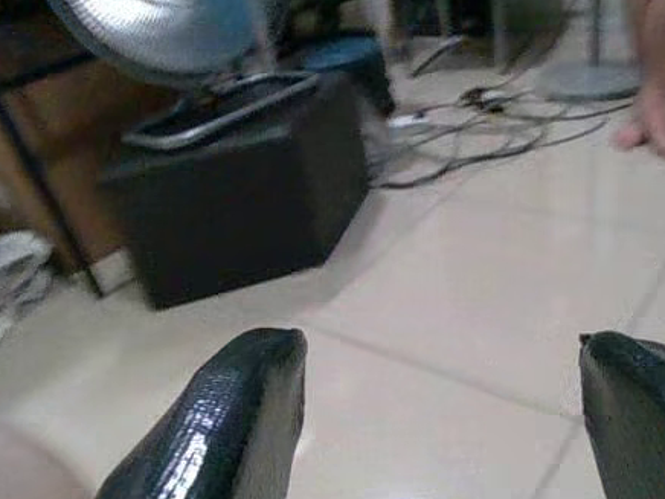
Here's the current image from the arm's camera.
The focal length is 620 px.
Prompt: Which of these two is further from the camera: the spot at pixel x=389, y=408, the spot at pixel x=616, y=348?
Response: the spot at pixel x=389, y=408

Prompt: Which one is less deep in the scene, the spot at pixel x=2, y=2 or the spot at pixel x=615, y=318?
Response: the spot at pixel x=615, y=318

Prompt: Check which of the spot at pixel x=180, y=437 and the spot at pixel x=568, y=441 is farther from the camera.
Response: the spot at pixel x=568, y=441

Prompt: Checking: how far is the spot at pixel x=35, y=267 from my camera right now? (Unit: centimetres)
Response: 137.9 cm

Prompt: Measure the straight-line distance from the spot at pixel x=568, y=441 to the spot at pixel x=180, y=437. (Unit: centimetres)
Response: 83.4 cm

